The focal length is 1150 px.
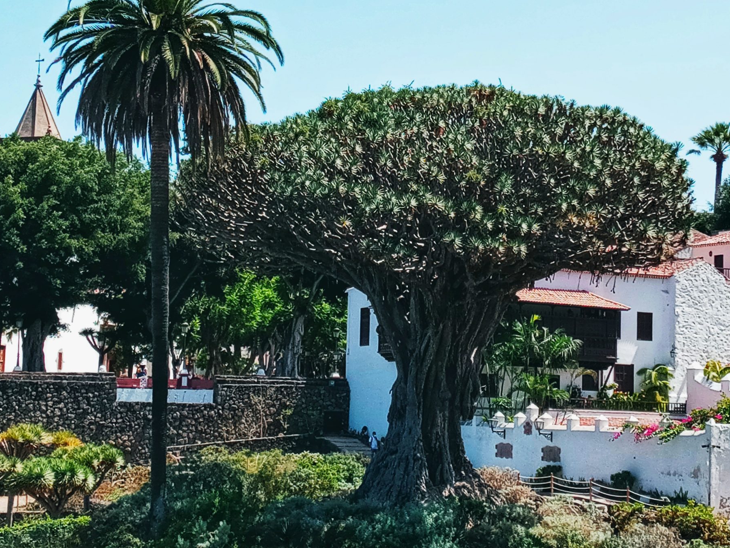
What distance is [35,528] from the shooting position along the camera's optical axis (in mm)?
28890

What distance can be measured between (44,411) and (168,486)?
11797mm

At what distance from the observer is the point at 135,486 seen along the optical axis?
3645 cm

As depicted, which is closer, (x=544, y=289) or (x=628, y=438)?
(x=628, y=438)

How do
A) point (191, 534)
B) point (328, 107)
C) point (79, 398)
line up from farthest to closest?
point (79, 398)
point (328, 107)
point (191, 534)

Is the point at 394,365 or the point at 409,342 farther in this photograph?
the point at 394,365

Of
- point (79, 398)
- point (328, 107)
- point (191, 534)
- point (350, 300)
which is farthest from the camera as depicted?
point (350, 300)

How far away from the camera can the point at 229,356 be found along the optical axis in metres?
60.1

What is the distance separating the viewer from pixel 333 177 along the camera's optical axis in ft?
91.7

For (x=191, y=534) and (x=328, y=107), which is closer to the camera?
(x=191, y=534)

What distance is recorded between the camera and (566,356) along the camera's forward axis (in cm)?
4225

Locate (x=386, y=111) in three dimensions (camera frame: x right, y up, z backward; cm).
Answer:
(54, 416, -2951)

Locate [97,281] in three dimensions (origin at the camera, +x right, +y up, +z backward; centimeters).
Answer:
(-1059, -29, -4557)

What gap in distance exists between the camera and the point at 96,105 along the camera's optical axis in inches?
1094

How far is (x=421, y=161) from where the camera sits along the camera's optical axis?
2740cm

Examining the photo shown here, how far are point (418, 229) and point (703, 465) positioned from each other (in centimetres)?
1057

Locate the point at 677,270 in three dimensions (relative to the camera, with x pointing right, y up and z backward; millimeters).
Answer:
(12653, 132, -46524)

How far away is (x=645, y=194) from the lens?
92.9ft

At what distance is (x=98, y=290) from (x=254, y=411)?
9.50 m

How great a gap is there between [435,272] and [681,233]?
7.11m

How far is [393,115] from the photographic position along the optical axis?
29.2m

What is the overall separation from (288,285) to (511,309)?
582 inches

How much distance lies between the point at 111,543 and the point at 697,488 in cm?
1559
